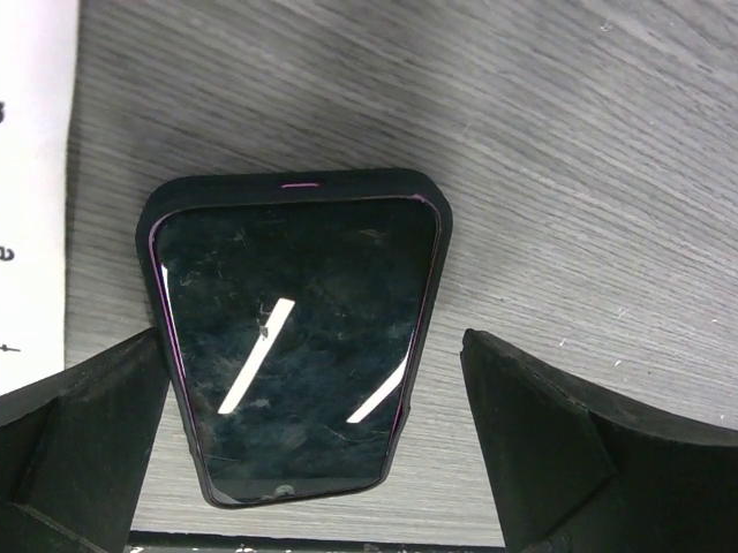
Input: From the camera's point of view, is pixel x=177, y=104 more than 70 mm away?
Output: yes
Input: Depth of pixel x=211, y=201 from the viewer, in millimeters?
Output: It's roughly 111 mm from the lens.
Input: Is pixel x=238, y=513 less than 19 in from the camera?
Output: yes
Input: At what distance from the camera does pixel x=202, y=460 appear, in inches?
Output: Close to 6.7 in.
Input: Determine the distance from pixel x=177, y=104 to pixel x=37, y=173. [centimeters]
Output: The distance is about 3.5 cm.
